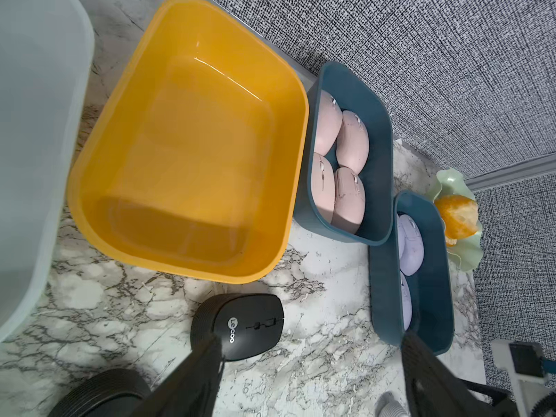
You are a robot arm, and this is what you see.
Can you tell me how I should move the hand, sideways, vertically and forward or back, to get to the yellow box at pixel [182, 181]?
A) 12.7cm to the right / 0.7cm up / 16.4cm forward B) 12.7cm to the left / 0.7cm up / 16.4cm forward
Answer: B) 12.7cm to the left / 0.7cm up / 16.4cm forward
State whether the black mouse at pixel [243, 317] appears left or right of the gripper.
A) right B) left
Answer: B) left
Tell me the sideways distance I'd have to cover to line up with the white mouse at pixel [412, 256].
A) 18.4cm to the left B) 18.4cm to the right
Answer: B) 18.4cm to the right
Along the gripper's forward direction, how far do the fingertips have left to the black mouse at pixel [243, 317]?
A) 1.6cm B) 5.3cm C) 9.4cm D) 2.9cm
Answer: C) 9.4cm
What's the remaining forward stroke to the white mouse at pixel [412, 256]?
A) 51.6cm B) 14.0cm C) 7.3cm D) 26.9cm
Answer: D) 26.9cm
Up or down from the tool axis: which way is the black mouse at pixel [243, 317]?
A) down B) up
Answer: A) down
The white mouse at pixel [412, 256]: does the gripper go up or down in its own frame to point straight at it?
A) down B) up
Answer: A) down
